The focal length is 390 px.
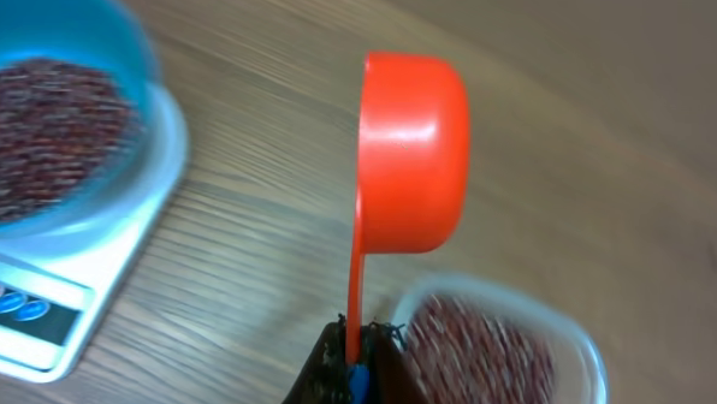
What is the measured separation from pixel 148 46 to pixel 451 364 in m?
0.36

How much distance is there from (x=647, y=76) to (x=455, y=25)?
0.26 metres

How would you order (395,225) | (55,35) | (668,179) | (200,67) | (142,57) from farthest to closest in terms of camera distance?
(668,179), (200,67), (55,35), (142,57), (395,225)

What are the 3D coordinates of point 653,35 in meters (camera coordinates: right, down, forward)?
(0.387, -0.218, 0.499)

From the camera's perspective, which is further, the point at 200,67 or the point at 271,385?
the point at 200,67

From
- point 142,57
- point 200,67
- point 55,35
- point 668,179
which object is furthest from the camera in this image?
point 668,179

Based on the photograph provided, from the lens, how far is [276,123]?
1.142 feet

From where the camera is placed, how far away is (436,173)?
0.10m

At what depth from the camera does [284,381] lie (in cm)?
28.7

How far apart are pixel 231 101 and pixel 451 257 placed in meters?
0.24

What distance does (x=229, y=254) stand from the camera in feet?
1.00

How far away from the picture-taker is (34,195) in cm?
24.4

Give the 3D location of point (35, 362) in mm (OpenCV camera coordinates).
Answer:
(-202, 101, 247)

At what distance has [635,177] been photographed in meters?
0.42

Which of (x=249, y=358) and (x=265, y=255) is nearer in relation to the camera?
(x=249, y=358)

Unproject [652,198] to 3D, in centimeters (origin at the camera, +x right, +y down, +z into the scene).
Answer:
(32.0, -0.3, 41.4)

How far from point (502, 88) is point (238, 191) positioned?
0.29 metres

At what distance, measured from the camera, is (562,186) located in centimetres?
39.3

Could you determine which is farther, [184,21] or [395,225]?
[184,21]

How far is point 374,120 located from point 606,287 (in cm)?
37.2

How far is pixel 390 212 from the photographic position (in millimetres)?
103

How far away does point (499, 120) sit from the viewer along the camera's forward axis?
402 millimetres

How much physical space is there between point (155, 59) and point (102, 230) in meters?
0.16
